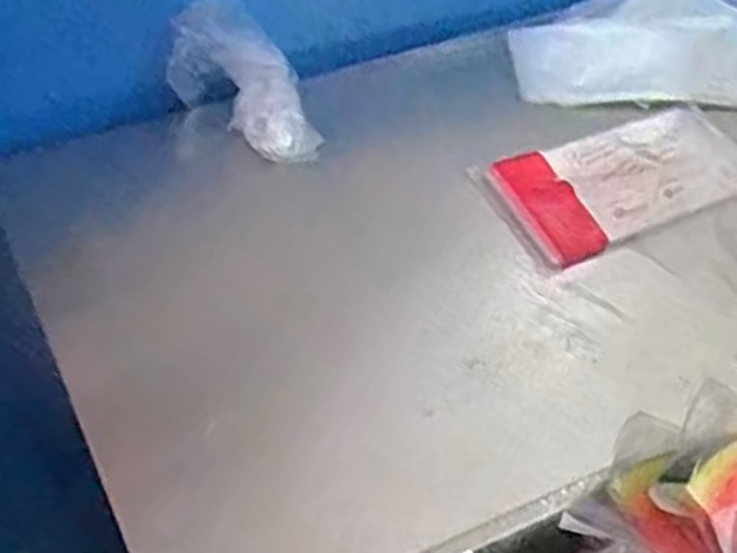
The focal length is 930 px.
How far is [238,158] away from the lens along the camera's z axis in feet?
2.688

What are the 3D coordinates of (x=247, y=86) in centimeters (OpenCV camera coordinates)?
(-10.0, -15.5, 79.0)

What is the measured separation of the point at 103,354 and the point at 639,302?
1.519ft

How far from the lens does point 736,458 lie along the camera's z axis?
1.639ft

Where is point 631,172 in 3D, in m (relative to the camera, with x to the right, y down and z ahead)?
(0.211, -0.082, 0.762)

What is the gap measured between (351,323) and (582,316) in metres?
0.312

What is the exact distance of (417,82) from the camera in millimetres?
932

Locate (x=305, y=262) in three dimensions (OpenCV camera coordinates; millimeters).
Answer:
(-61, -12, 908)

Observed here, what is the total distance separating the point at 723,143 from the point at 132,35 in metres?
0.498

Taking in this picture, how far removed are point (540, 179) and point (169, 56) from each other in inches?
12.33

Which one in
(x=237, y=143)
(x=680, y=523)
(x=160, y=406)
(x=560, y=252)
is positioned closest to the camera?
(x=680, y=523)

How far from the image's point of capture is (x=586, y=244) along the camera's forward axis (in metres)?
0.730

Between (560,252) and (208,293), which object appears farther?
(208,293)

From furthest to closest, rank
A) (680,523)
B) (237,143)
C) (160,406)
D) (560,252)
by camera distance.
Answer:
(160,406) > (237,143) > (560,252) > (680,523)

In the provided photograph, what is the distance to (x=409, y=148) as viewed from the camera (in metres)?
0.937

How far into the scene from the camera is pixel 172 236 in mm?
833

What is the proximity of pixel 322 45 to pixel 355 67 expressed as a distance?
43 mm

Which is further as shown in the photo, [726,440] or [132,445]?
[132,445]

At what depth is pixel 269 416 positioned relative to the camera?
95.5cm

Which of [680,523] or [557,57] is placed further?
[557,57]

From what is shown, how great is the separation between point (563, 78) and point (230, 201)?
31.5cm

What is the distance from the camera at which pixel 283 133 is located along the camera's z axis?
83.1 cm

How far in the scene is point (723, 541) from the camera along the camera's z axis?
47.9cm
